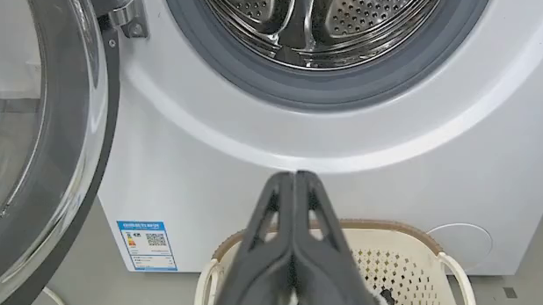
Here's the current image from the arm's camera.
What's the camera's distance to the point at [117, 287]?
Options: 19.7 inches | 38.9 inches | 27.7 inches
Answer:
27.7 inches
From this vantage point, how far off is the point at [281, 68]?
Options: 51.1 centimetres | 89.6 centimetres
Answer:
51.1 centimetres
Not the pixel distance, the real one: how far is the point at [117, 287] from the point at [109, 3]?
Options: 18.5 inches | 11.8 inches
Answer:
18.5 inches
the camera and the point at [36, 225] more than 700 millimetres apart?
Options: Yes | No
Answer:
No
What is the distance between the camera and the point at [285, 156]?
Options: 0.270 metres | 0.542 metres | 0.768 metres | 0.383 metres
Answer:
0.542 metres
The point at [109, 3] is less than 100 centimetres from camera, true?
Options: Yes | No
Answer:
Yes
